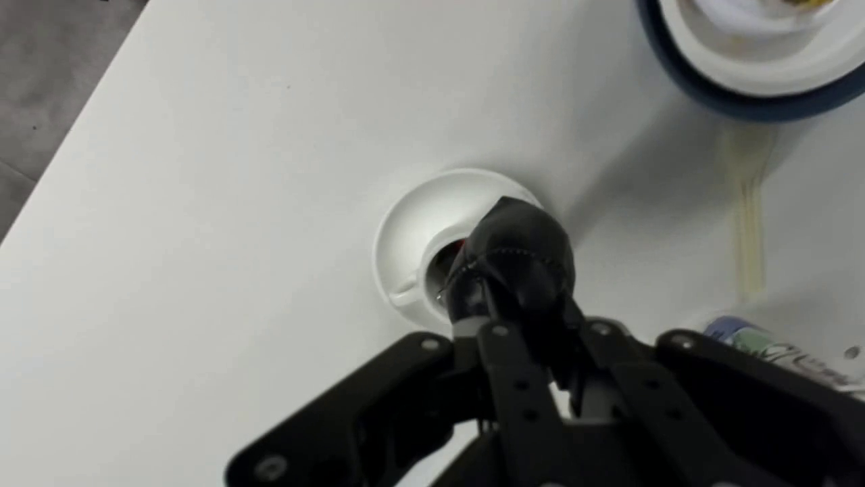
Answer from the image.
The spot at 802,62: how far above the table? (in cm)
4.7
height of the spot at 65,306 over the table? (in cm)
0.0
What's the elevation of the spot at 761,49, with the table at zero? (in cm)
3.9
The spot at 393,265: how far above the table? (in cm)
1.8
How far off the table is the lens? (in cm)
30.9
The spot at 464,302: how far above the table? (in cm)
16.6
